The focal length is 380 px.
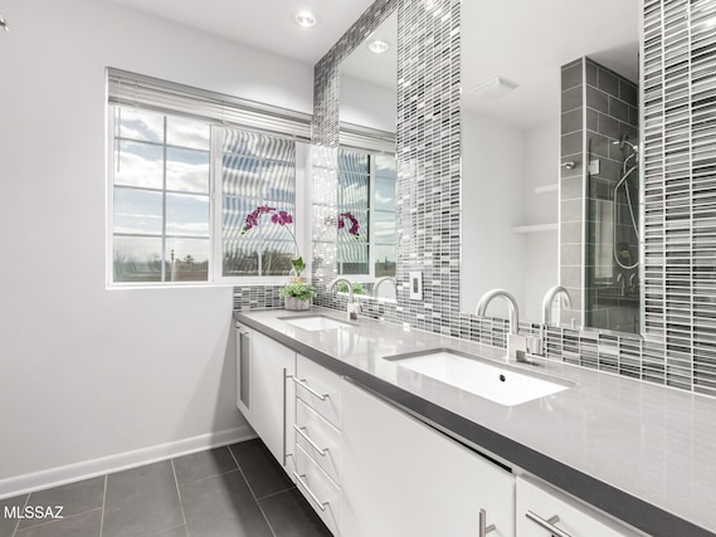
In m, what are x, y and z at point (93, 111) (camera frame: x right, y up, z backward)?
(-1.42, 0.84, -2.05)

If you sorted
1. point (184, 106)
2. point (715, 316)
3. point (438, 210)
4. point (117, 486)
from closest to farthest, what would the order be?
point (715, 316), point (438, 210), point (117, 486), point (184, 106)

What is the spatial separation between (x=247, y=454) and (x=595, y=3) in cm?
257

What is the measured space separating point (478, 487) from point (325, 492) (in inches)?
31.4

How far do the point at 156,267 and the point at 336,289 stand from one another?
1.12 m

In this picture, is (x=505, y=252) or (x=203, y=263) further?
(x=203, y=263)

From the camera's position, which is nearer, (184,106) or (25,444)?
(25,444)

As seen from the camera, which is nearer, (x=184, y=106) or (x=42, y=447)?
(x=42, y=447)

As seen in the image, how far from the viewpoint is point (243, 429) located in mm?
2452

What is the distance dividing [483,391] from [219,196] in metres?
2.03

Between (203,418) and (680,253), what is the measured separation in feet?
7.95

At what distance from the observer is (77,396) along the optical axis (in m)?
2.01

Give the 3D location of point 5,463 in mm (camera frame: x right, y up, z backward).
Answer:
(-1715, -949, -1854)

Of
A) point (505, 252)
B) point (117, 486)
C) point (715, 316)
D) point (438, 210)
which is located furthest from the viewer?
point (117, 486)

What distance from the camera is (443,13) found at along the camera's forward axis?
163 cm

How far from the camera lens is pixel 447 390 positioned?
0.94 m

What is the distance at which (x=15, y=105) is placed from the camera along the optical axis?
6.14 feet

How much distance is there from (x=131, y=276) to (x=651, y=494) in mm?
2508

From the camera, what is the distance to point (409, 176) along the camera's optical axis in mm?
1818

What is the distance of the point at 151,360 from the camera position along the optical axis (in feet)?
7.19

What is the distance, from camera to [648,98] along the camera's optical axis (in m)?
1.00

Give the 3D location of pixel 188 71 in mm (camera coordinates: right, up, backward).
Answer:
(-1029, 1196, -2311)

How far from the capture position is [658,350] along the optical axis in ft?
3.23
